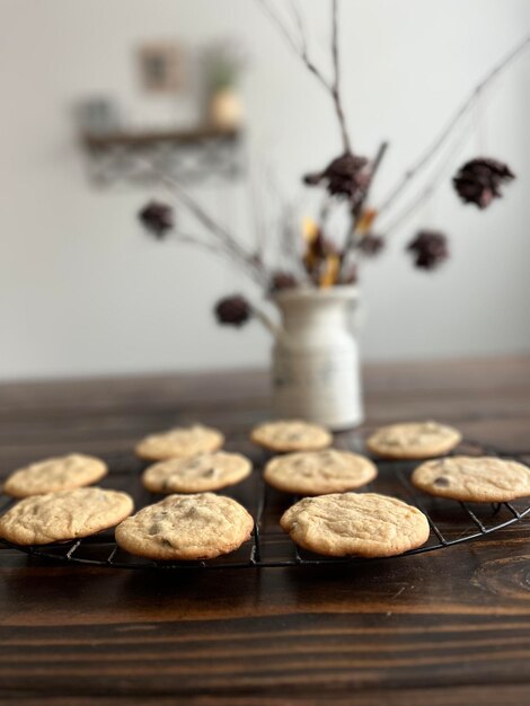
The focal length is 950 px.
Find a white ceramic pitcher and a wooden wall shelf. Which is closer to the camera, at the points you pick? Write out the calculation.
White ceramic pitcher: at (317, 358), depth: about 144.4 cm
Wooden wall shelf: at (164, 155), depth: about 305.0 cm
Compare the depths: 144.4 < 305.0
Answer: white ceramic pitcher
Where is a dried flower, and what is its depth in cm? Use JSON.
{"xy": [343, 177], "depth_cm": 119.0}
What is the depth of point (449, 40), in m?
3.008
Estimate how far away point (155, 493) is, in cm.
118.1
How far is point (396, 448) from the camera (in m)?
1.255
